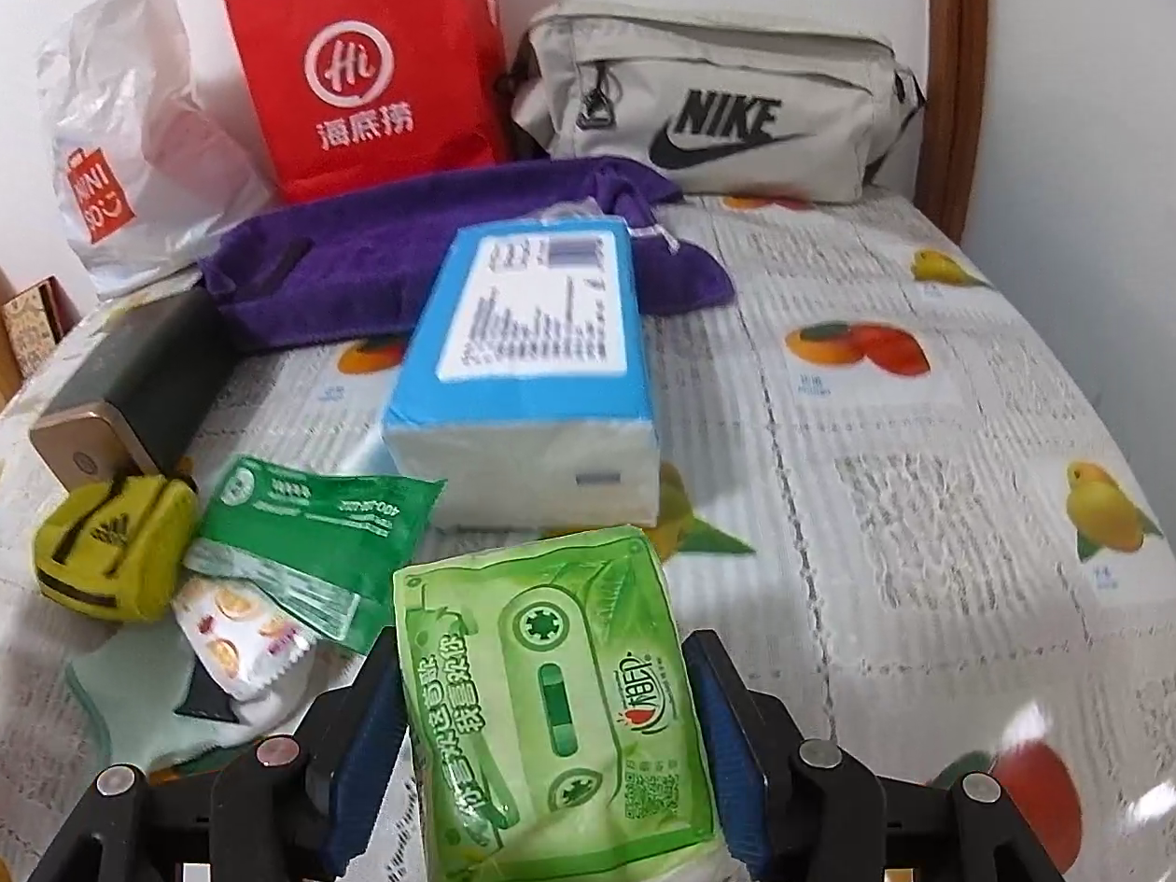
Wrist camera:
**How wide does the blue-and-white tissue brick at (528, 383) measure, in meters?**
around 0.087m

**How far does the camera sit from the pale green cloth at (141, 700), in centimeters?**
around 17.0cm

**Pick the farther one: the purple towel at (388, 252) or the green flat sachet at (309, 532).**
the purple towel

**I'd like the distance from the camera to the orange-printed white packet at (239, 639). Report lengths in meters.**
around 0.171m

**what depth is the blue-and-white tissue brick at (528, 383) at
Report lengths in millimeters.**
around 184mm

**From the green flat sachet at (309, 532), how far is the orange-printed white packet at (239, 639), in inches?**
around 1.8in

